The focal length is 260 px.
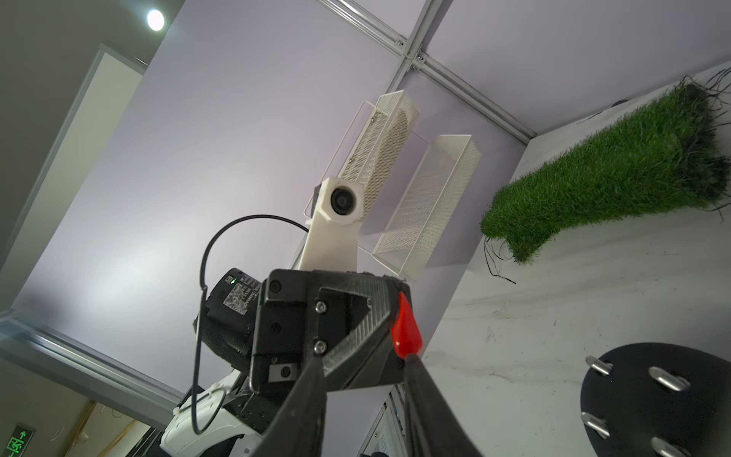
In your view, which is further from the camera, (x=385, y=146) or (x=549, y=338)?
(x=385, y=146)

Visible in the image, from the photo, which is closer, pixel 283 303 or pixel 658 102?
pixel 283 303

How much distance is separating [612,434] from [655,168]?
0.288 metres

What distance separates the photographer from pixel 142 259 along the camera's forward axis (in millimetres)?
634

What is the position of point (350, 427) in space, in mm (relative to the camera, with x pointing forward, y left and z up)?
(717, 28, -533)

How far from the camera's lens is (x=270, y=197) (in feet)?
2.169

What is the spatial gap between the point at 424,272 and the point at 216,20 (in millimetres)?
803

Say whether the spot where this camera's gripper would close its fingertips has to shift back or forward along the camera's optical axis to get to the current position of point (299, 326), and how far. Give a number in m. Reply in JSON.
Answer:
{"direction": "forward", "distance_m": 0.069}

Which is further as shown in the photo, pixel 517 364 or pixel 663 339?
pixel 517 364

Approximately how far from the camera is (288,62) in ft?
2.139

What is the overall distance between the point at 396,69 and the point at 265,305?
2.206 feet

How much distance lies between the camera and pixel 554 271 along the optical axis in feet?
1.397

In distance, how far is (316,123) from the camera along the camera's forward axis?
666 millimetres

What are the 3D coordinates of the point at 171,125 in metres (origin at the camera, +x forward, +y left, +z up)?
(0.630, 0.465, 0.224)

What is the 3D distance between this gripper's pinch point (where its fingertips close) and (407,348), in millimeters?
19

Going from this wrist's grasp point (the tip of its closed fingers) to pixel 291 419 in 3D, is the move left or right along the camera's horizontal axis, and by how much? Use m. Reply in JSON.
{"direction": "left", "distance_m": 0.018}

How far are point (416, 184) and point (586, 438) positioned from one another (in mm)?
512

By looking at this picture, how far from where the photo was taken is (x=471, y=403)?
1.480 ft

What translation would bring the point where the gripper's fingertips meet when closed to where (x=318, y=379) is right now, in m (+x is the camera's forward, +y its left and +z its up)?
(-0.013, 0.014, 0.004)

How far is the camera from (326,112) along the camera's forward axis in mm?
667

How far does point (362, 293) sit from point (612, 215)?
428 millimetres

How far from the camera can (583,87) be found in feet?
1.700

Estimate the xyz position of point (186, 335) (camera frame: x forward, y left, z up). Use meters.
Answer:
(0.652, 0.445, -0.268)

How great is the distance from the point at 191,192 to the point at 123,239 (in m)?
0.194

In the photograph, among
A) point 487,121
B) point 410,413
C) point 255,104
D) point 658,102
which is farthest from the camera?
point 487,121

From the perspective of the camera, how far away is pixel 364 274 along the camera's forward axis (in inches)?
5.25

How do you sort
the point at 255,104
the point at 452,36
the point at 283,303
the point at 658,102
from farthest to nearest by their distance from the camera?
the point at 255,104 > the point at 452,36 > the point at 658,102 > the point at 283,303
